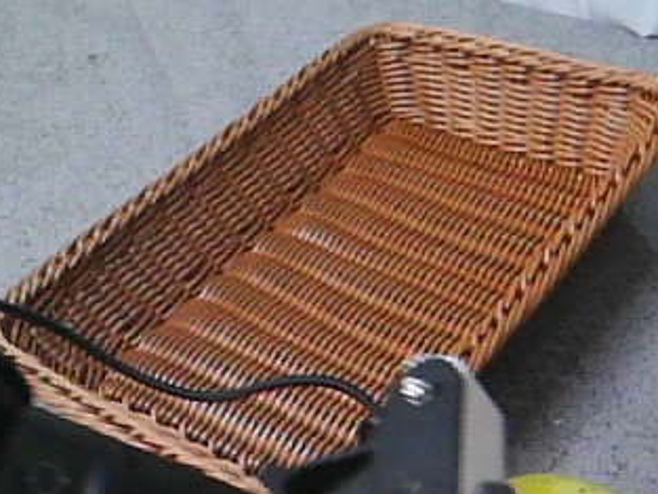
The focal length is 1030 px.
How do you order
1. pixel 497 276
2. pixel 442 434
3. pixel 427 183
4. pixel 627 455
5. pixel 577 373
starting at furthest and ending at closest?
pixel 427 183, pixel 497 276, pixel 577 373, pixel 627 455, pixel 442 434

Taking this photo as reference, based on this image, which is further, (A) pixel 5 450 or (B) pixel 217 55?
(B) pixel 217 55

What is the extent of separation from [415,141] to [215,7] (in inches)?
12.20

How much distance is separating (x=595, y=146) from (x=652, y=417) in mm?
184

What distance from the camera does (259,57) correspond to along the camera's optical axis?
81.4cm

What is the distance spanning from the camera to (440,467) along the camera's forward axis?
21.6 centimetres

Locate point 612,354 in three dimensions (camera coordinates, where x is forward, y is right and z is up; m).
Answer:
(0.509, 0.144, -0.054)

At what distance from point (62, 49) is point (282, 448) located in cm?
51.6

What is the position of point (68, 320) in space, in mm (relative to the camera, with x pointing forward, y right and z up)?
(557, -135, -39)

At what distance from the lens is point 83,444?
271 millimetres

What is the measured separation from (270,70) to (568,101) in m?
0.277

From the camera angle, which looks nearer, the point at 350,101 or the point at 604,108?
the point at 604,108

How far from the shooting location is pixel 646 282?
541mm

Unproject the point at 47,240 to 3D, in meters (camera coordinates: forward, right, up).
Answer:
(0.691, -0.181, 0.004)

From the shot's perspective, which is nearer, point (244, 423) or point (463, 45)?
point (244, 423)

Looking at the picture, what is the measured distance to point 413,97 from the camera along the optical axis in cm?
67.2

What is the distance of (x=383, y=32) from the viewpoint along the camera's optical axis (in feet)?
2.199

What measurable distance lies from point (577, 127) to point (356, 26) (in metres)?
0.274

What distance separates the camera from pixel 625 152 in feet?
1.861

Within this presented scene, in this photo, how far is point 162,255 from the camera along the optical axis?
0.587 m

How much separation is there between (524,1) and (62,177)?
14.38 inches

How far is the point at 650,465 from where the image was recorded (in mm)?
456

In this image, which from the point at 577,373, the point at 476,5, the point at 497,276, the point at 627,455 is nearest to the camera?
the point at 627,455
